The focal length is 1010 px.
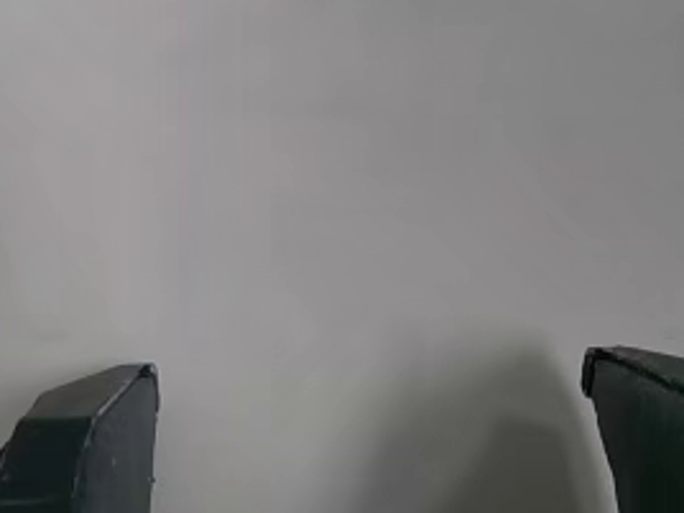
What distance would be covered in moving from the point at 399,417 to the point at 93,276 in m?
0.037

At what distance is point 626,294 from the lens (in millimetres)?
117

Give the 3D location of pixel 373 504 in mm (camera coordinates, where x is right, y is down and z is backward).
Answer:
(3, 26, -104)

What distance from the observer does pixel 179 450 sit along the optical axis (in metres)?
0.103

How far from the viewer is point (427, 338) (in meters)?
0.112

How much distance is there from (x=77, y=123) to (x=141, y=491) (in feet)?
0.145

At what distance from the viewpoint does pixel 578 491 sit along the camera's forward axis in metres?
0.107

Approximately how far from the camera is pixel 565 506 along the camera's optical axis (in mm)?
107

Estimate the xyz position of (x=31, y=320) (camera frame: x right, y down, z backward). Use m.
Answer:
(-0.033, 0.007, -0.106)

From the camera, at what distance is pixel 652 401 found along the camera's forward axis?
95 millimetres

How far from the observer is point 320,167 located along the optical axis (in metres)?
0.119

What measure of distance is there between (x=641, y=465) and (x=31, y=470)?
5.6cm

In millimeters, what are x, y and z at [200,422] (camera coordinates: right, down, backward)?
(-15, 17, -105)

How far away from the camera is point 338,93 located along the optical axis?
12.3cm

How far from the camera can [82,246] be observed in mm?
110
